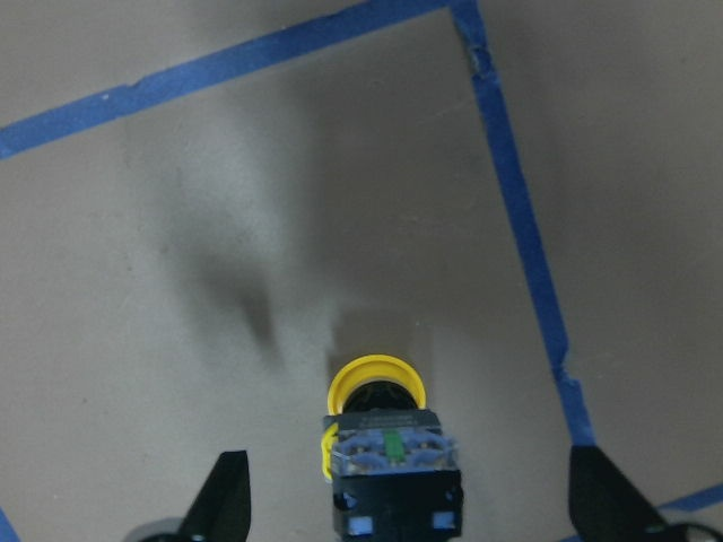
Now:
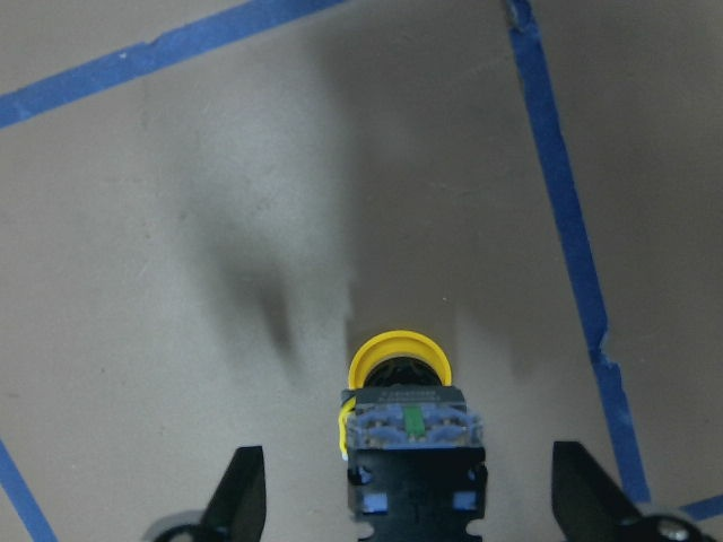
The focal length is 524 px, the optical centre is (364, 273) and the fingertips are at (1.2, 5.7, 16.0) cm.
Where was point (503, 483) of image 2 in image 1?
[476, 499]
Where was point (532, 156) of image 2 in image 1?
[495, 191]
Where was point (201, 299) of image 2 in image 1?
[183, 329]
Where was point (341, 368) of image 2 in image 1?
[321, 393]
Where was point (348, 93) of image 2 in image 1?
[323, 132]
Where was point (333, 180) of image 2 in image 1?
[310, 213]
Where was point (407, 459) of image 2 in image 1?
[389, 483]
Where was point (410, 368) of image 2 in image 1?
[388, 393]
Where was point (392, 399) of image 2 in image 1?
[372, 424]
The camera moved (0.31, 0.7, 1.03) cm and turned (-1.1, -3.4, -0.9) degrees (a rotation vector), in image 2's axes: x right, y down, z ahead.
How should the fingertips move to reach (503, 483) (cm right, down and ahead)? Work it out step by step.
In image 1: (476, 499)
Lens distortion: small
Without the rotation = (476, 499) rotated by (1.1, 3.4, 0.9) degrees = (504, 492)
Parallax in y = 492 - 483 = 9 px, too small to triangulate
Depth by eye ≈ 21.8 cm
Right of the camera = (x - centre x) × depth / focal length = (503 - 364) × 21.8 / 524 = 5.8 cm
Down from the camera = (y - centre y) × depth / focal length = (483 - 273) × 21.8 / 524 = 8.7 cm
Offset = (right, down, depth) - fingertips = (5.8, 8.7, 21.8) - (1.2, 5.7, 16.0) = (4.6, 3.0, 5.8) cm
Would closing now pinch that exact spot? no
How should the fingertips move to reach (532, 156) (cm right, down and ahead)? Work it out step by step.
In image 1: (495, 191)
Lens distortion: small
Without the rotation = (495, 191) rotated by (1.1, 3.4, 0.9) degrees = (530, 182)
Parallax in y = 182 - 156 = 26 px
Pixels from centre = 182 - 273 = -91 px
Depth = (focal length × move down - pixels from centre × move ahead) / parallax = (524 × 0.7 - (-91) × 1.03) / 26 = (366.8 - (-93.73)) / 26 = 460.53 / 26 = 17.7 cm
Right of the camera = (x - centre x) × depth / focal length = (532 - 364) × 17.7 / 524 = 5.7 cm
Down from the camera = (y - centre y) × depth / focal length = (156 - 273) × 17.7 / 524 = -4.0 cm
Offset = (right, down, depth) - fingertips = (5.7, -4.0, 17.7) - (1.2, 5.7, 16.0) = (4.5, -9.7, 1.7) cm
Would closing now pinch that exact spot? no
